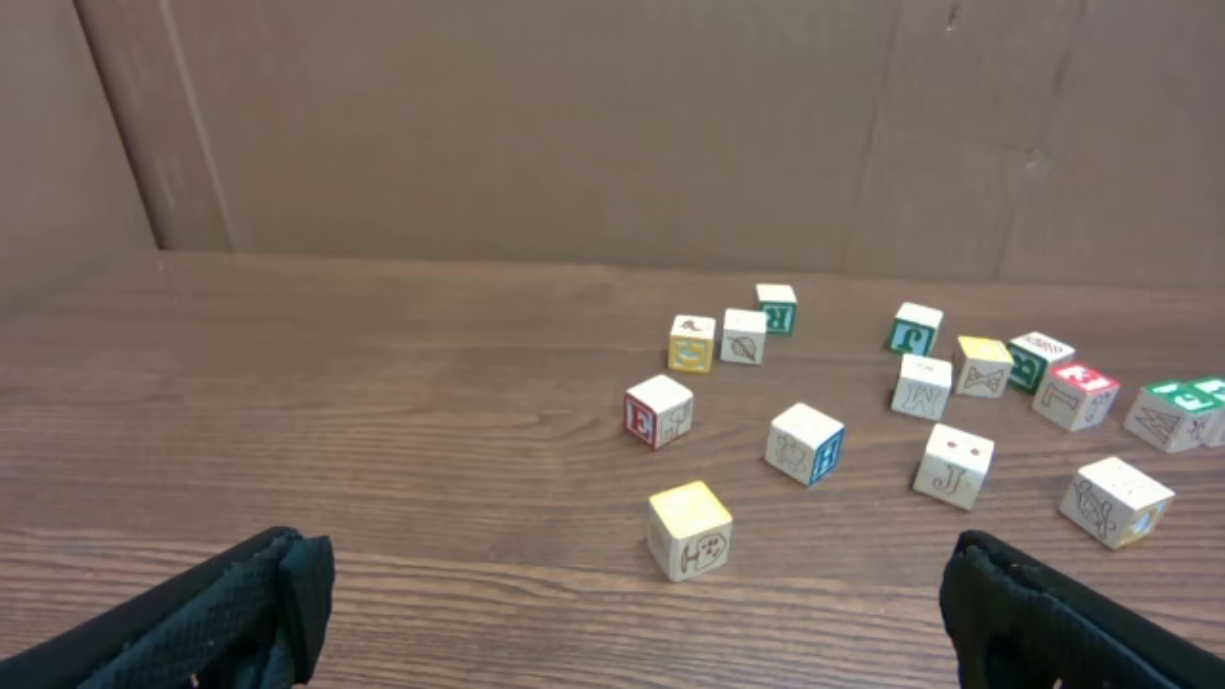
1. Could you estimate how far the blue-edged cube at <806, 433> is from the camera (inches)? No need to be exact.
Approximately 13 in.
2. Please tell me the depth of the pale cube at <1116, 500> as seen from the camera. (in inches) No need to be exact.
Approximately 12 in.
